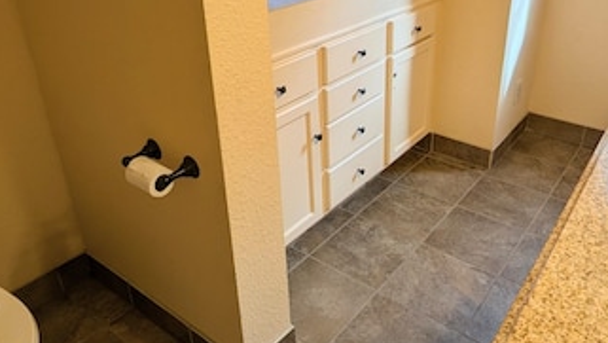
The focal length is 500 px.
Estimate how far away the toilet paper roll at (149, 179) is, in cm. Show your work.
Edge pixels: (129, 162), (171, 190)
True size ≈ 11.8 cm
Size in pixels = √((171 - 129)² + (190 - 162)²) = 50 px
Distance from the camera = focal length · true size / size in pixels = 500 · 11.8 / 50 = 118.0 cm
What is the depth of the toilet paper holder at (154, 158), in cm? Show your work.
Edge pixels: (133, 184), (191, 155)
True size ≈ 15.2 cm
Size in pixels = √((191 - 133)² + (184 - 155)²) = 65 px
Distance from the camera = focal length · true size / size in pixels = 500 · 15.2 / 65 = 116.9 cm
